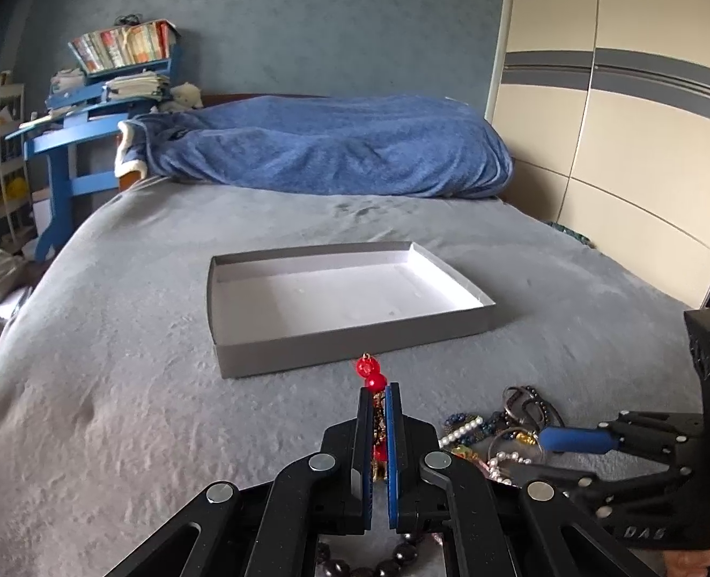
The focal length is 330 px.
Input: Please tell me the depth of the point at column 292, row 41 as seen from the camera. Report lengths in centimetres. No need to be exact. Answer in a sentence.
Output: The photo places the point at column 292, row 41 at a depth of 141 cm.
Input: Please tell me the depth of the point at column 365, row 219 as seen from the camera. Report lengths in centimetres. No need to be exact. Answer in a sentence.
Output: The photo places the point at column 365, row 219 at a depth of 70 cm.
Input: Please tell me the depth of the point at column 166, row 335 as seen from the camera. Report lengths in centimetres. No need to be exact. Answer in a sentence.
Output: The photo places the point at column 166, row 335 at a depth of 30 cm.
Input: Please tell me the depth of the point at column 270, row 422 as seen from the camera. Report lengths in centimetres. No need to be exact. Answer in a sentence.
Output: The photo places the point at column 270, row 422 at a depth of 22 cm.
